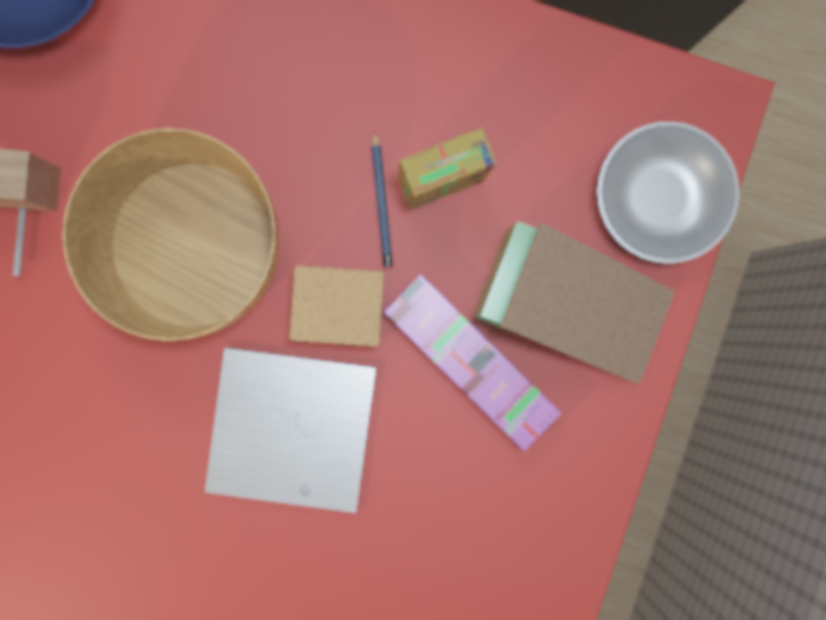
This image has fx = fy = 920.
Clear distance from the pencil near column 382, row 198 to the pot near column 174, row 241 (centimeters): 9.3 centimetres
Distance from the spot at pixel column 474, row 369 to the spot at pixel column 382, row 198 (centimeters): 17.8 centimetres
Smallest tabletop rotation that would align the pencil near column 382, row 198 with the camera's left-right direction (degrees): 84 deg
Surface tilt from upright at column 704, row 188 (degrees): 56 deg
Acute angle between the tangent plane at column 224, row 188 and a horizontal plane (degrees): 0 deg
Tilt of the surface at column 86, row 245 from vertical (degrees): 4 deg
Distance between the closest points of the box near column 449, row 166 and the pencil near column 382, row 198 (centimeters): 1.2 centimetres
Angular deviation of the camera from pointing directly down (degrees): 2 deg
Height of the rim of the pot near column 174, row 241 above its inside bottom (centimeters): 10.2 centimetres
